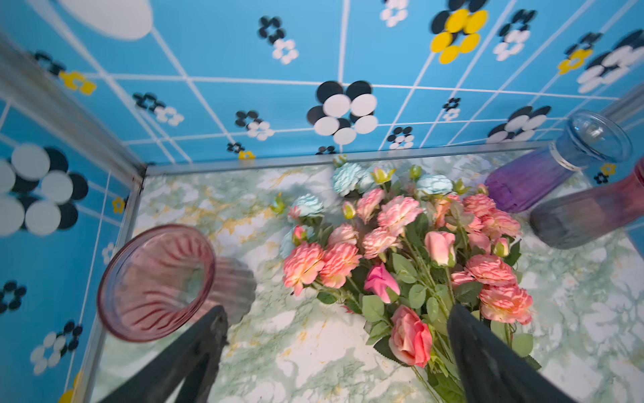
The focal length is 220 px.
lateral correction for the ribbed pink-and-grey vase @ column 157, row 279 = left
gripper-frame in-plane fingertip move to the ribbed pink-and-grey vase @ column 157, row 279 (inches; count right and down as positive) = (-7.7, 4.3)
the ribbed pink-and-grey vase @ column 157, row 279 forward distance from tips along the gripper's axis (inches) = 4.7
